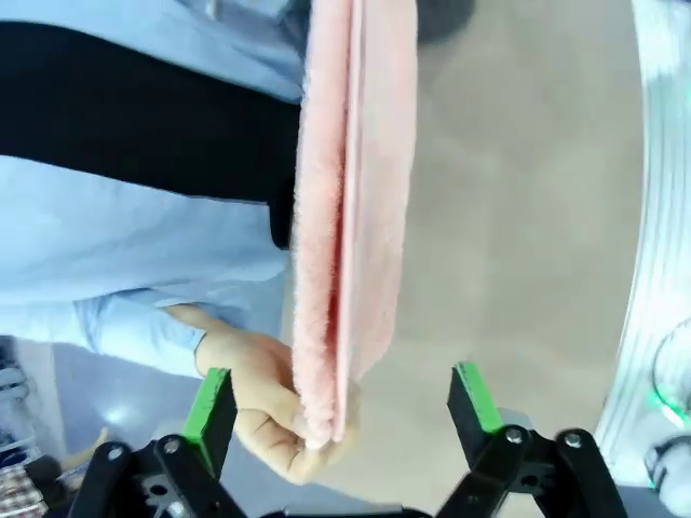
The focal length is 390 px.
The estimated depth of point <188, 105> from the camera is forty-five centimetres.
The estimated depth of point <653, 225> from the camera is fifty-nine centimetres.
For point <625, 103> versus point <139, 95>, the deeper object is point <625, 103>.
In camera coordinates, point <431, 444> has a depth of sixty-three centimetres.
Of point <82, 494> and point <632, 43>, nearest the camera position is point <82, 494>.
